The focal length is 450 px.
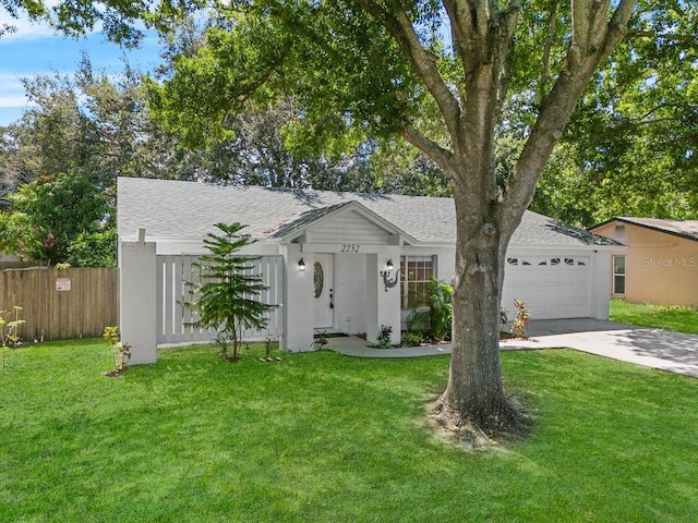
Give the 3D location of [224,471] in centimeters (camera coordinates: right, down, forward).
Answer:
(-120, 202, 438)

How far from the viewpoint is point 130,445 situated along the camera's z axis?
4.97 metres

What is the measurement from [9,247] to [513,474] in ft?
58.5

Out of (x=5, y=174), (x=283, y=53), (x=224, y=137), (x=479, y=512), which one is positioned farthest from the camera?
(x=5, y=174)

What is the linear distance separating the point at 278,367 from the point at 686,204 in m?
24.1

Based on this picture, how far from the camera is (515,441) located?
517cm

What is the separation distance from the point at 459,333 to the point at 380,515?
270 cm

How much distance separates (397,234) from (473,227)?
15.3 feet

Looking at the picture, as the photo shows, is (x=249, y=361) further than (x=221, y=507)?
Yes

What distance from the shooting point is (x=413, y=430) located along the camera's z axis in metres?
5.44

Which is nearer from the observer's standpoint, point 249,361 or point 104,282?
point 249,361

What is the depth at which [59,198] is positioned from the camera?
666 inches

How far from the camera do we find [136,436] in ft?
17.1

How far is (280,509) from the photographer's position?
3713 mm

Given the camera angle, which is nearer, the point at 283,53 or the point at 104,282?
the point at 283,53

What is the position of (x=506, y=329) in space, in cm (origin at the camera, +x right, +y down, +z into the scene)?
(439, 190, 1266)

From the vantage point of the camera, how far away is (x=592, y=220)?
29562mm

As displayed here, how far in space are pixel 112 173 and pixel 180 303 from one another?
18467 millimetres

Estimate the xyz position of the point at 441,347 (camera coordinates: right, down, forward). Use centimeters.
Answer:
(212, 197, 1044)

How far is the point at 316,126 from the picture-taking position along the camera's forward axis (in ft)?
33.6

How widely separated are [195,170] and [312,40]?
712 inches

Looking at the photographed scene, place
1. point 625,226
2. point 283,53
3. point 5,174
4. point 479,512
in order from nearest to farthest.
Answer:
point 479,512
point 283,53
point 625,226
point 5,174

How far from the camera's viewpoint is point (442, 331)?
11391 mm
